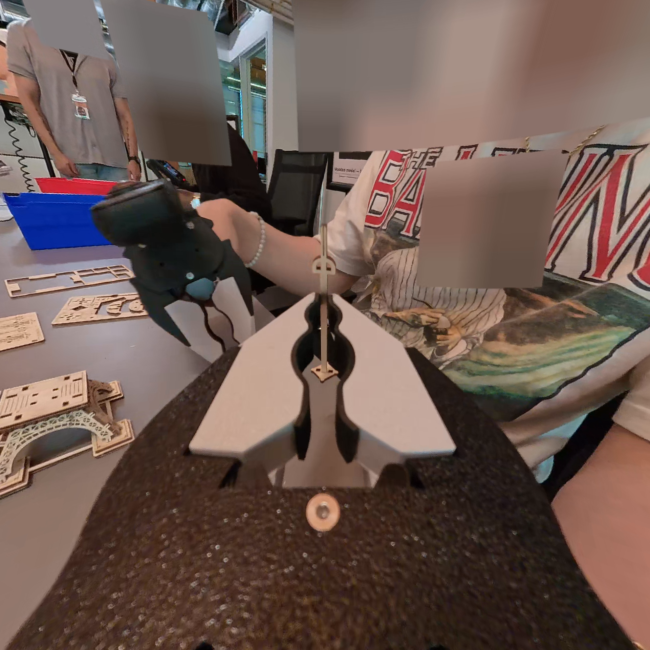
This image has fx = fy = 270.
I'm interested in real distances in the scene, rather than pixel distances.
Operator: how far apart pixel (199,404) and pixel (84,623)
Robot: 4.2 cm
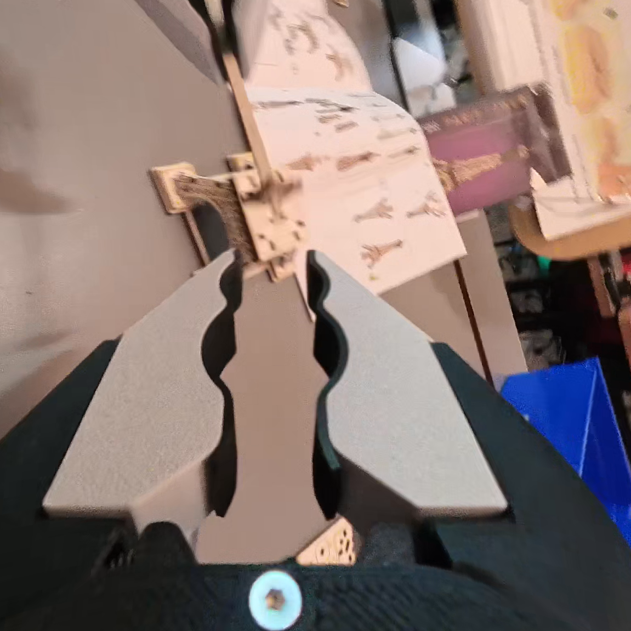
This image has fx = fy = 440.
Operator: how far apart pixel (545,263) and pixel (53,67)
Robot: 364.6 cm
